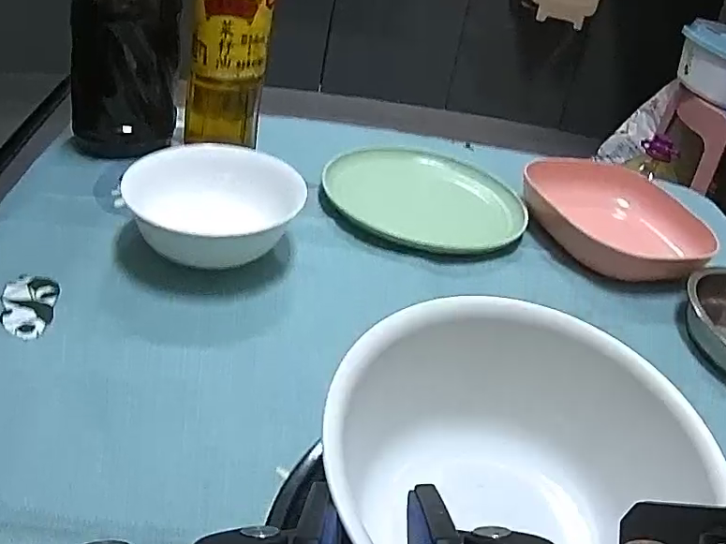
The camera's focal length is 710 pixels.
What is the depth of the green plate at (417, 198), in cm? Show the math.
Physical span ≈ 14.5 cm
Opposite edges: (322, 175), (525, 226)
Span in pixels = √((525 − 322)² + (226 − 175)²) = 209 px
Distance = focal length × physical span / span in pixels = 710 × 14.5 / 209 = 49.3 cm
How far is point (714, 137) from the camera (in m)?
1.241
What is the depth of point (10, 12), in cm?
59.7
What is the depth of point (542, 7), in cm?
153.2
